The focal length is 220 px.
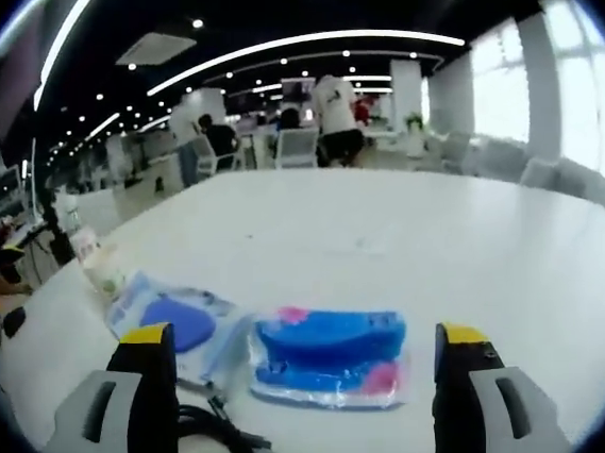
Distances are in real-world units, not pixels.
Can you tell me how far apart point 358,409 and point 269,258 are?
0.25m

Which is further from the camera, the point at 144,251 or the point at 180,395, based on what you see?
the point at 144,251

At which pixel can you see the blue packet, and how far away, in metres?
(329, 356), 0.165 metres

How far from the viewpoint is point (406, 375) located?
0.479ft

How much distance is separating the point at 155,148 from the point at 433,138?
19.365 ft

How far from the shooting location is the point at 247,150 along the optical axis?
3387mm

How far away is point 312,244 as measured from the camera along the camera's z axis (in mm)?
374

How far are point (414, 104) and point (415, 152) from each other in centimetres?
285.7

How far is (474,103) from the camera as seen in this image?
2.67m

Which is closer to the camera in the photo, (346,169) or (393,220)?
(393,220)

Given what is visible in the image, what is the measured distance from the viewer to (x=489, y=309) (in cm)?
18.7

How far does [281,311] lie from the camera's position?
24.1cm

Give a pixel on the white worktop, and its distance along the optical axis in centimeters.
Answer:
(405,233), 37.4 centimeters

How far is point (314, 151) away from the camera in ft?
7.82

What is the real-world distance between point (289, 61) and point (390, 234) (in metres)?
5.45

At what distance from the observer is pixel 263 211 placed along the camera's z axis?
52.7 centimetres

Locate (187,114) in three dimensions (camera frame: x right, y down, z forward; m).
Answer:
(-1.826, -1.790, 2.942)

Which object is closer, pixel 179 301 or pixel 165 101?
pixel 179 301

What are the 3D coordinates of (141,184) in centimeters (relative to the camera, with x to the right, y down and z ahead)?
(-404.6, -107.0, 458.6)
